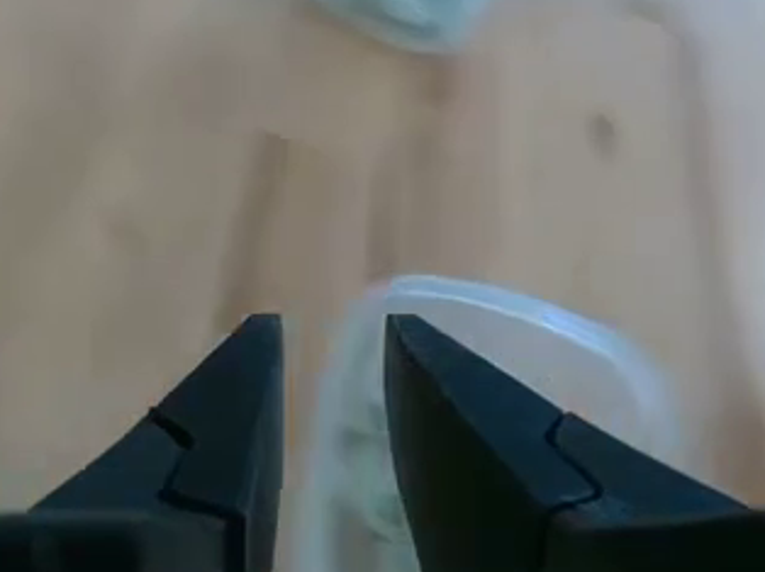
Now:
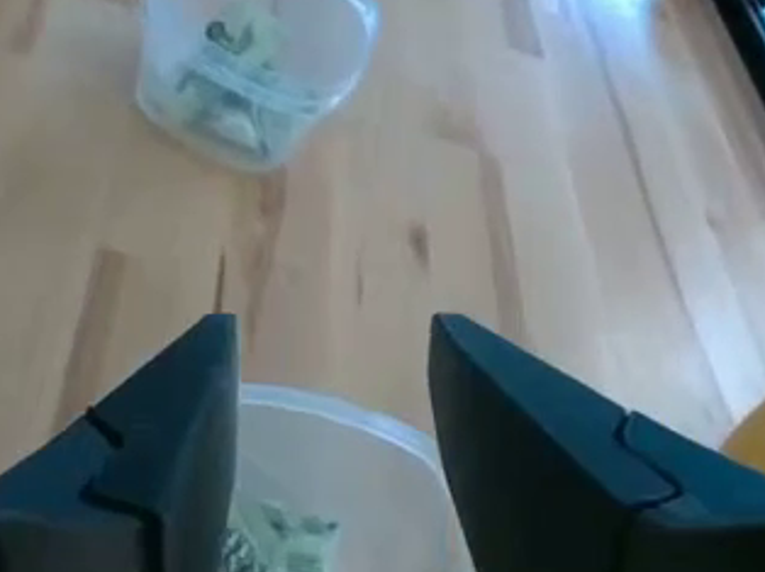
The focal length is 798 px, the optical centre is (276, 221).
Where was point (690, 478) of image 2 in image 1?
on the gripper
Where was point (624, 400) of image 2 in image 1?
out of view
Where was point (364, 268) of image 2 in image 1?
[541, 159]
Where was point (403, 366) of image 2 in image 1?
[582, 265]
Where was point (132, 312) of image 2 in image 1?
[296, 200]
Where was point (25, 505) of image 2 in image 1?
on the gripper
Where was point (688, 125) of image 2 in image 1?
out of view
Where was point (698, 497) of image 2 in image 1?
on the gripper
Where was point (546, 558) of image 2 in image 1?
on the gripper
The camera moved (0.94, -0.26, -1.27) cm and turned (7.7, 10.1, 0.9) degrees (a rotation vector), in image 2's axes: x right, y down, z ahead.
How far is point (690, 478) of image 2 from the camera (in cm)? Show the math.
In image 1: it moves with the camera, so can't triangulate
Estimated depth ≈ 6.5 cm
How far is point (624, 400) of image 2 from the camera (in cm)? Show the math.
In image 1: out of view, so can't triangulate
Estimated depth ≈ 32.1 cm
